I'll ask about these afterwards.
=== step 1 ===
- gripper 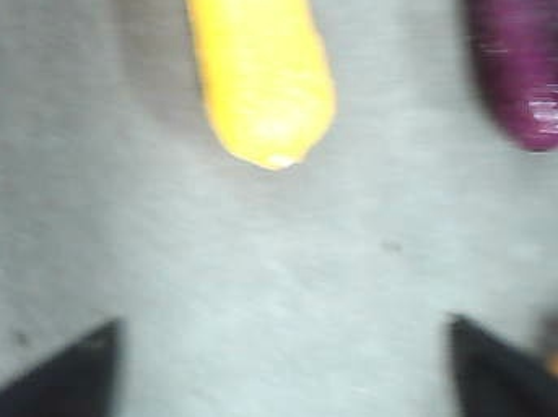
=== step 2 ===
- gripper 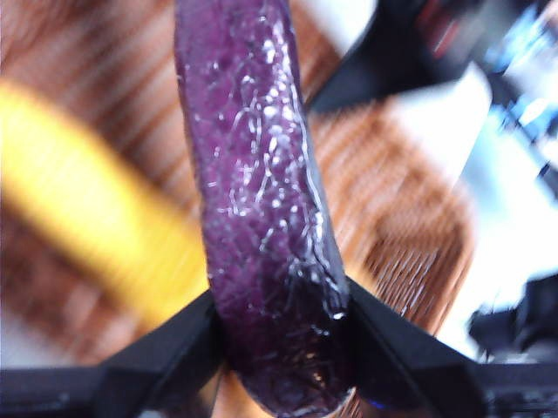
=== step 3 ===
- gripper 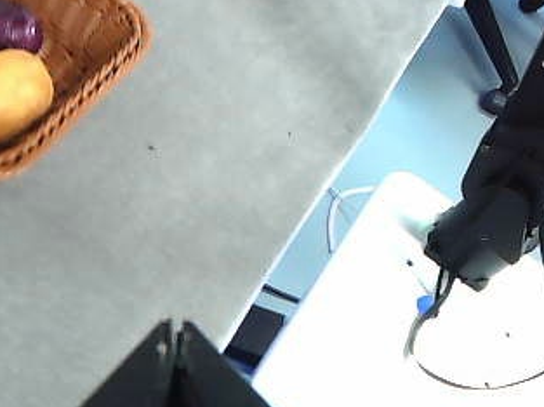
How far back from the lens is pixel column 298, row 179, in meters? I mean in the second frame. I'd estimate 0.095 m.
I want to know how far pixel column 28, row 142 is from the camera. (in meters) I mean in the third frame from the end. 0.271 m, roughly.
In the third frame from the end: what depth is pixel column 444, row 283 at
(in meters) I'd say 0.312 m.
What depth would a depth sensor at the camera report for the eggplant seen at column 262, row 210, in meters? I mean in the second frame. I'd say 0.094 m.
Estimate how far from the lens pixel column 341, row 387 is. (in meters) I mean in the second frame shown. The camera is 0.098 m from pixel column 341, row 387.
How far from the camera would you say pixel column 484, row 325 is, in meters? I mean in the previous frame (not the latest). Looks like 0.455 m.
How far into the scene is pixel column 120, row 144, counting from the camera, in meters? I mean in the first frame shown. The camera is 0.280 m from pixel column 120, row 144.
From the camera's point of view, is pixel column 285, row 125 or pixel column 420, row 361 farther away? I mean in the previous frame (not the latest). Pixel column 285, row 125.
